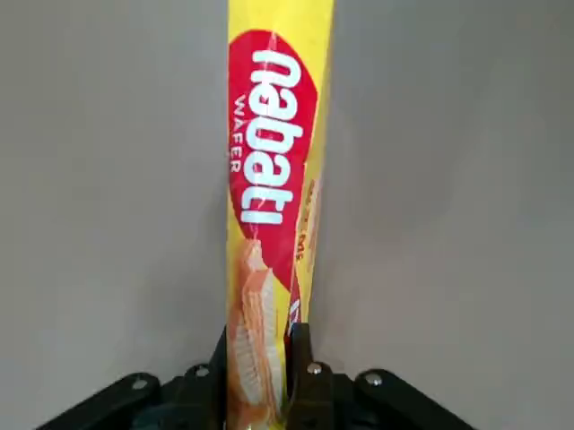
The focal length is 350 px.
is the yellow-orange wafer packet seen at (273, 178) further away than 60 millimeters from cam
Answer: Yes
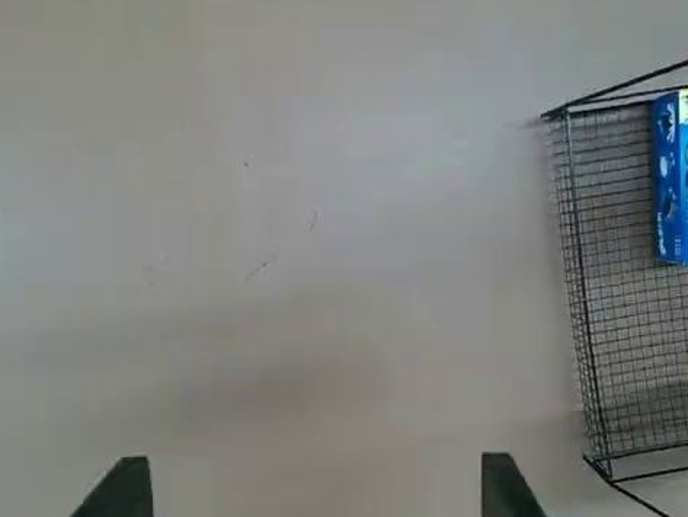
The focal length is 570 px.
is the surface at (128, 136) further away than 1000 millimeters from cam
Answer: No
